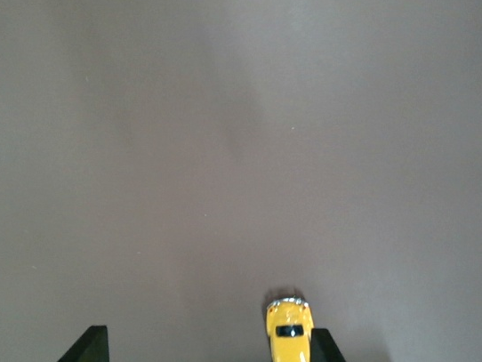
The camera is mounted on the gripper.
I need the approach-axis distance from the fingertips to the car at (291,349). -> Roughly 15.1 cm ahead of the tips.
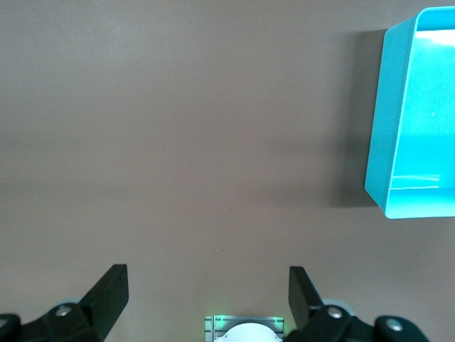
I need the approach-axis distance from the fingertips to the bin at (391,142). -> Roughly 29.8 cm ahead of the tips.
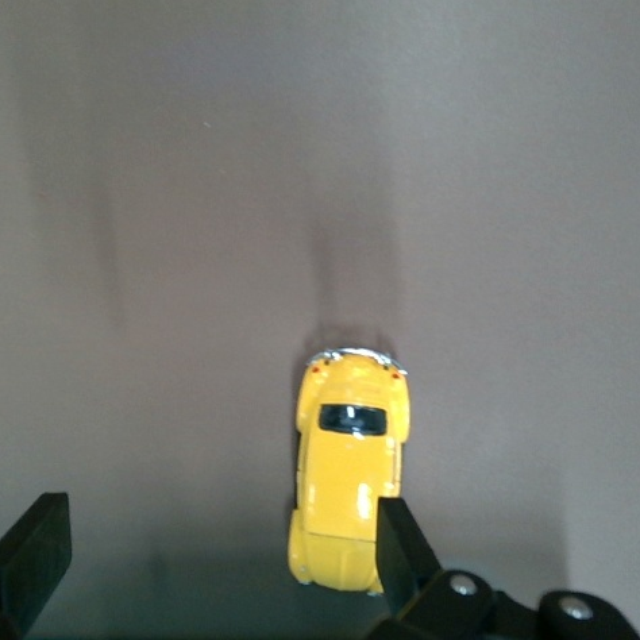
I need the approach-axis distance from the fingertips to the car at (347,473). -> Roughly 4.1 cm ahead of the tips.
